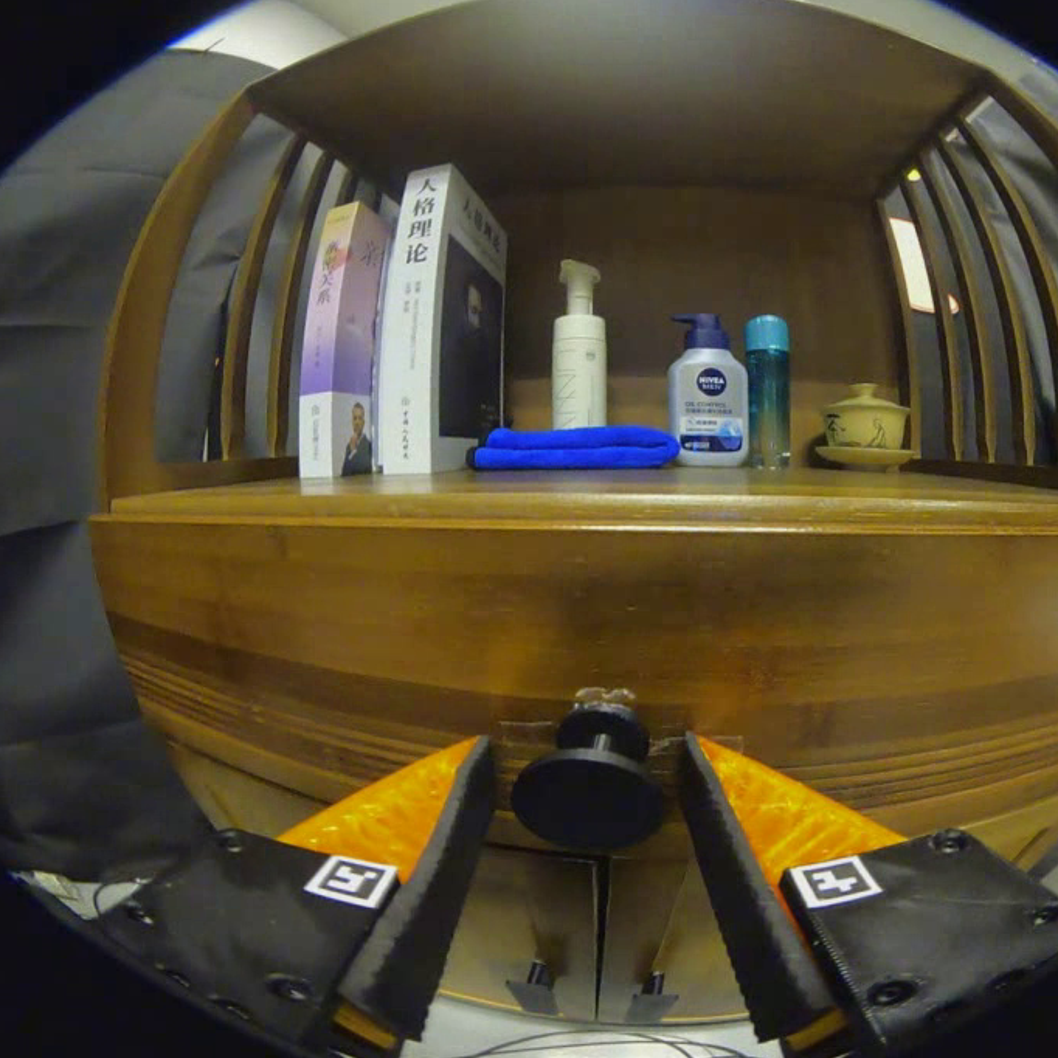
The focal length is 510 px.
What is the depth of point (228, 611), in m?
0.160
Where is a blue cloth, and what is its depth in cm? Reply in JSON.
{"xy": [584, 449], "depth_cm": 32.9}
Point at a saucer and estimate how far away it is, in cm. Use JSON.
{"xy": [860, 456], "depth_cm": 37.3}
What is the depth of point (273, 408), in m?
0.304
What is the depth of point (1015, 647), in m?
0.127
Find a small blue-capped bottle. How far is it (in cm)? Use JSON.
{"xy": [770, 452], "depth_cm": 38.7}
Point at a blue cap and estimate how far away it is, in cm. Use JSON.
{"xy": [764, 328], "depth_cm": 35.8}
